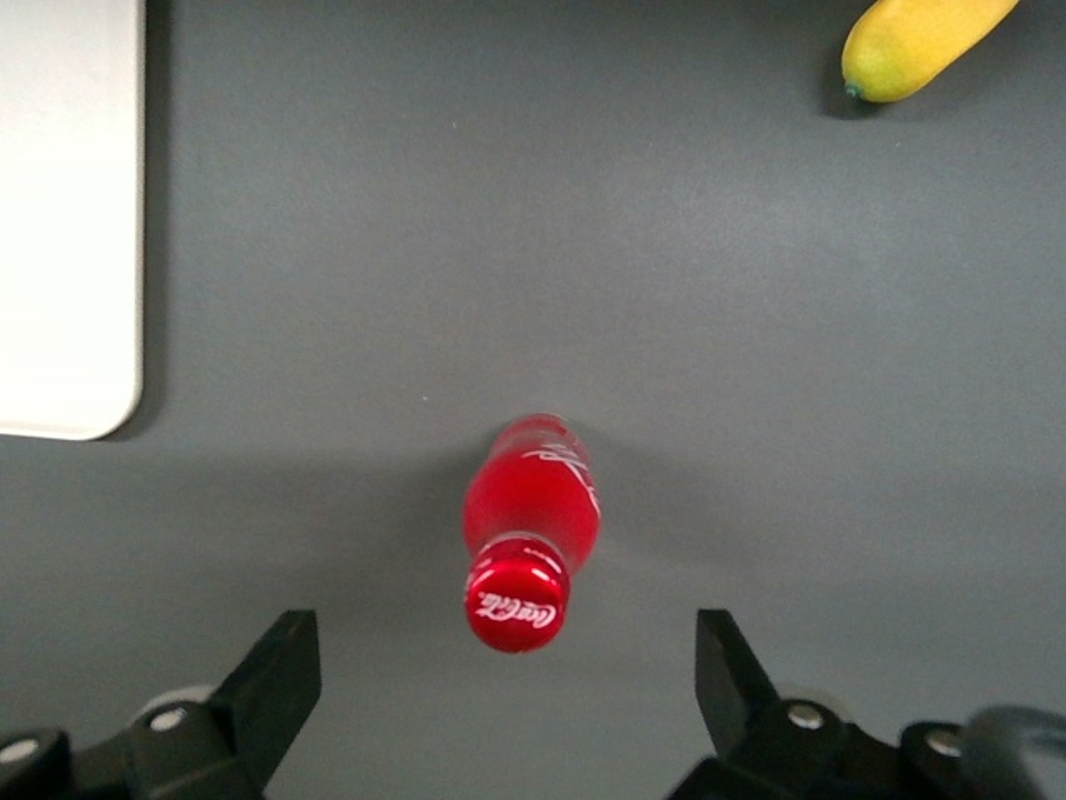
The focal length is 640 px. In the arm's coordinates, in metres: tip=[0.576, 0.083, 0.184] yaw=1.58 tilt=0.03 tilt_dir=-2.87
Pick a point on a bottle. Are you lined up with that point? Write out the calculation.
Bottle: at (530, 509)
Going straight down, the gripper lands at: (504, 597)
Offset right in the picture: about 0.006 m
Offset up in the picture: about 0.013 m
Picture right, in the arm's axes = (cos(yaw), sin(yaw)) = (cos(1.58), sin(1.58)) = (-0.009, 1.000)
Picture up, in the arm's axes = (-sin(yaw), cos(yaw)) = (-1.000, -0.009)
Move = offset right * picture right + offset up * picture up = 0.006 * (-0.009, 1.000) + 0.013 * (-1.000, -0.009) = (-0.013, 0.006) m
Target = tip + move = (0.576, 0.083) + (-0.013, 0.006) = (0.563, 0.089) m
Distance to move = sqrt((-0.013)^2 + 0.006^2) = 0.014 m
Lined up (within 0.02 m)? 0.014 < 0.02, so yes
